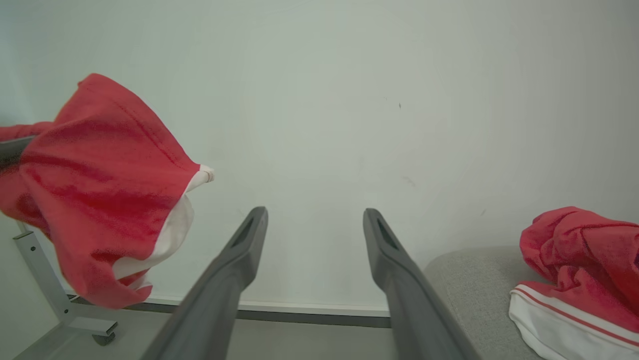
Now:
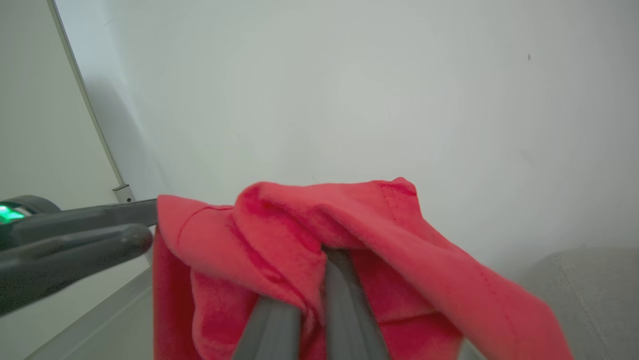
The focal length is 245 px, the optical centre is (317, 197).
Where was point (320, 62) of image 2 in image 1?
[230, 108]
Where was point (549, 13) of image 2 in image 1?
[403, 80]
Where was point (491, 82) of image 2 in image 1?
[368, 131]
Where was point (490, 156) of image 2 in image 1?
[376, 187]
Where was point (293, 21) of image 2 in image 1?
[204, 72]
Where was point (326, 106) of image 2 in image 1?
[238, 146]
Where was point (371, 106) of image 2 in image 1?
[278, 147]
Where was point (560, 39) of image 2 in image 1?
[412, 100]
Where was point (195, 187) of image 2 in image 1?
hidden
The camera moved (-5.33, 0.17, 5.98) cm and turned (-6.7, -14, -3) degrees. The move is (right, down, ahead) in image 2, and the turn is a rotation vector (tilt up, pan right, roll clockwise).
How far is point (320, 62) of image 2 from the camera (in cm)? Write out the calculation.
In image 1: (230, 108)
Lens distortion: small
With the camera's turn undone = (230, 108) rotated by (6.7, 14, 3) degrees = (296, 77)
Parallax in x = 296 − 320 = -24 px
Pixels from centre = 296 − 317 = -21 px
Depth = (focal length × move right − pixels from centre × move ahead) / parallax = (245 × (-5.33) − (-21) × 5.98) / (-24) = (-1305.85 − (-125.58)) / (-24) = -1180.27 / (-24) = 49.2 cm
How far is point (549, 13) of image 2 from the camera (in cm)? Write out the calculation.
In image 1: (403, 80)
Lens distortion: too large to triangulate
Estimated depth ≈ 32.8 cm
